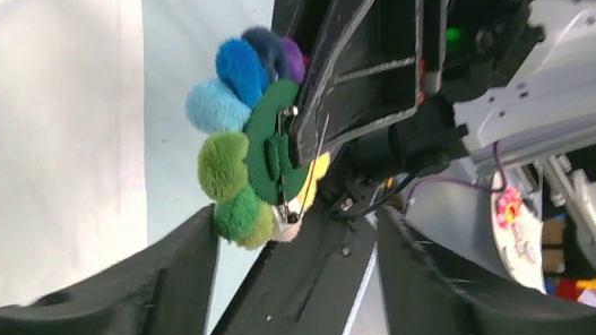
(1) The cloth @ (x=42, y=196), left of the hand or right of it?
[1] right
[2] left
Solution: 2
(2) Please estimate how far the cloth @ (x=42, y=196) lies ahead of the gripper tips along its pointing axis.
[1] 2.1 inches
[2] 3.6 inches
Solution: 2
